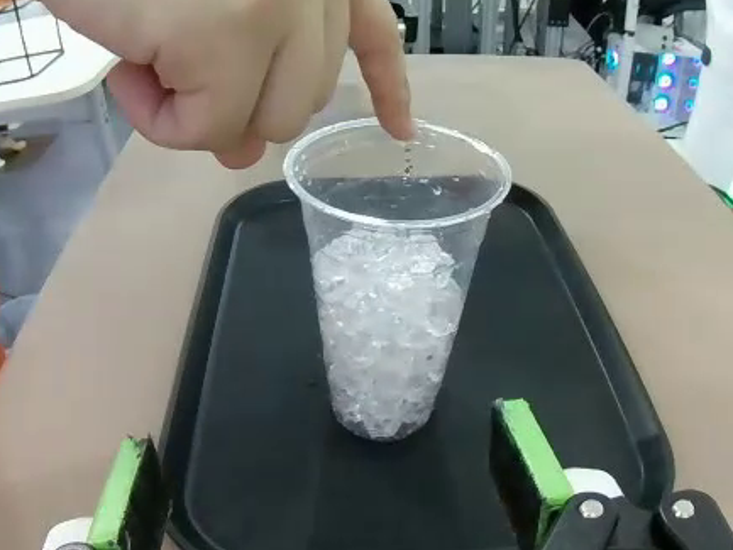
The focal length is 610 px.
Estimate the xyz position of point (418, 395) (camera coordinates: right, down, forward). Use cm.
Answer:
(2.6, 5.9, 29.7)

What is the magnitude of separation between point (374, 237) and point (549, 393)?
183mm

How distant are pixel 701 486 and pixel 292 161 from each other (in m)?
0.280

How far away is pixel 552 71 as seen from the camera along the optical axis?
0.805m

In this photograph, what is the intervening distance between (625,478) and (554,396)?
0.067 m

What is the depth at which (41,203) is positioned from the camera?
2226 millimetres

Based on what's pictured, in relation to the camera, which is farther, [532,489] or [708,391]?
[708,391]

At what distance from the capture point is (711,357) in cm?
37.3

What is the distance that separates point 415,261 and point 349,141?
0.243 ft

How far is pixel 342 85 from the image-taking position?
2.411 ft

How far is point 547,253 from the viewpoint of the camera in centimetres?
46.1

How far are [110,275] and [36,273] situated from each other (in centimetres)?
169.9

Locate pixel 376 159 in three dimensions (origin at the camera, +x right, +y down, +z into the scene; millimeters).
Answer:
(5, -54, 281)

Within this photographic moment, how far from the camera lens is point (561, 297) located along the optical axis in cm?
42.1

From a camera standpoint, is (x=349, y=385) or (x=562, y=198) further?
(x=562, y=198)

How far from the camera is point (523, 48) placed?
95.20 inches

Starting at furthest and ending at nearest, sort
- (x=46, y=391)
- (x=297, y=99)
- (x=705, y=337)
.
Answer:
1. (x=705, y=337)
2. (x=46, y=391)
3. (x=297, y=99)

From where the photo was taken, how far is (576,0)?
2463 mm

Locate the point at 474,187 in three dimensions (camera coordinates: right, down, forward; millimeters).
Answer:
(48, -39, 266)

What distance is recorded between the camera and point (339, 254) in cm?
24.1

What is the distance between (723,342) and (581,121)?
1.180 feet

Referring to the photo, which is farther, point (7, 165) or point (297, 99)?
point (7, 165)

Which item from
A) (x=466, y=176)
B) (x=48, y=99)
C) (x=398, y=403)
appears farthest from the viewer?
(x=48, y=99)
